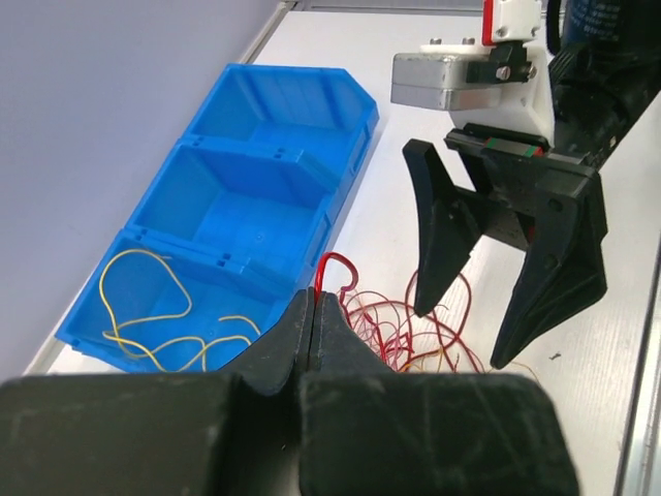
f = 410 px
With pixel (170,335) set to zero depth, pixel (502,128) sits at -342 millimeters.
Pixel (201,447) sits 32 millimeters from the camera.
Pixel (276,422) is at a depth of 49 millimeters.
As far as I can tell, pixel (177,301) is 576 millimeters from the camera.
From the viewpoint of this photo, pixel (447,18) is 704 millimeters away.
